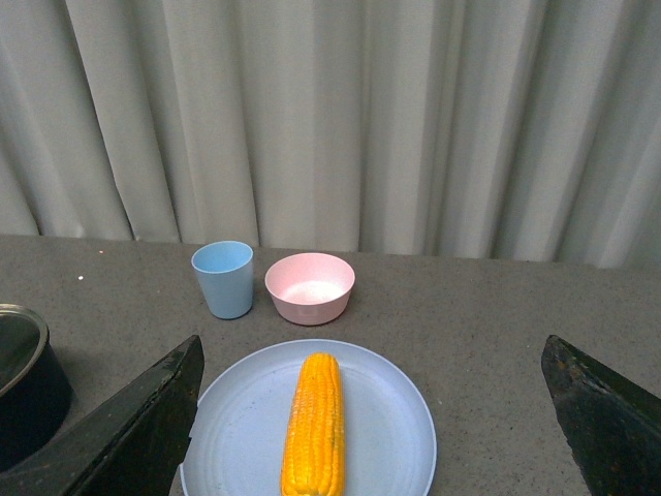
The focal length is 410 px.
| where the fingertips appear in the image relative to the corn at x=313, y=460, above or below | above |
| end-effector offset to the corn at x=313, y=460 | 2 cm to the left, 23 cm down and 12 cm forward |
